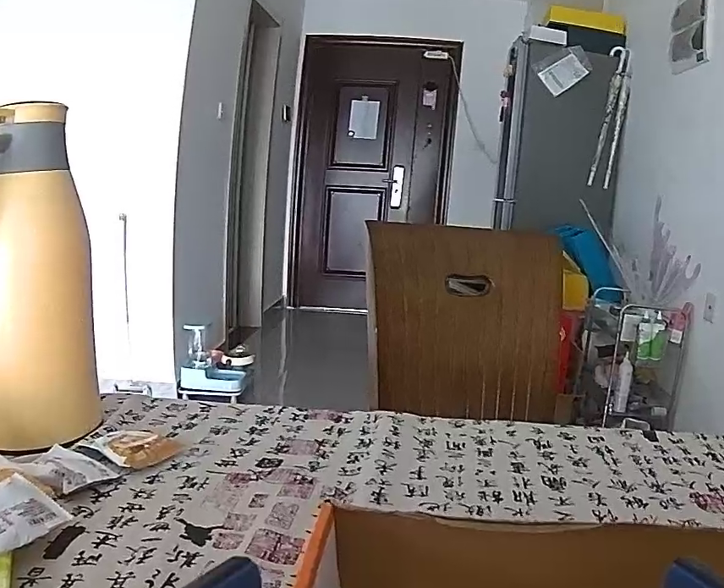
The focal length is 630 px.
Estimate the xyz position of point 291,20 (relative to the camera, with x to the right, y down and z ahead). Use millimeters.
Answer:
(-554, -1957, 4219)

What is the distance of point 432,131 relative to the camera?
4651 mm

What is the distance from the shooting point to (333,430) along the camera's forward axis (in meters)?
0.60

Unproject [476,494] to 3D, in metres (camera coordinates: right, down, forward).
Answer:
(0.089, 0.158, 0.478)

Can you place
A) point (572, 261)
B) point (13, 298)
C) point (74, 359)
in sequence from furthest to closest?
point (572, 261) → point (74, 359) → point (13, 298)

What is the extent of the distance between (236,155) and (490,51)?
2109 millimetres

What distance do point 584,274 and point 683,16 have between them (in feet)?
3.88

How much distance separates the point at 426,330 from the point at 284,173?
11.783ft

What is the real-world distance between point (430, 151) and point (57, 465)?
14.590 feet

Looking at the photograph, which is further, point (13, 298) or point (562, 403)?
point (562, 403)

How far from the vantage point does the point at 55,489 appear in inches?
16.84

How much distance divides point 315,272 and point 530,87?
2399mm

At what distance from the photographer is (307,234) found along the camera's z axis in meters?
4.79

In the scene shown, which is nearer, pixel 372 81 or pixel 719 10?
pixel 719 10

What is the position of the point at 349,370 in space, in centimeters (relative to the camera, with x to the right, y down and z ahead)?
(-6.7, 40.3, 337.2)

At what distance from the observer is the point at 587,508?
45.4 centimetres

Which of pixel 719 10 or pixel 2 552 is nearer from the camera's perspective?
pixel 2 552

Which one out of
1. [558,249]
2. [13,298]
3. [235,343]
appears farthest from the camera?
[235,343]

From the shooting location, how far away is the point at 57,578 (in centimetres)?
33.7

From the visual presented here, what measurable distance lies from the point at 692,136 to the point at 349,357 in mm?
2200

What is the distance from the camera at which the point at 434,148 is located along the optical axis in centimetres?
467.0

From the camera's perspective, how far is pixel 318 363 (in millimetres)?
3438

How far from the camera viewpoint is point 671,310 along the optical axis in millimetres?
1952
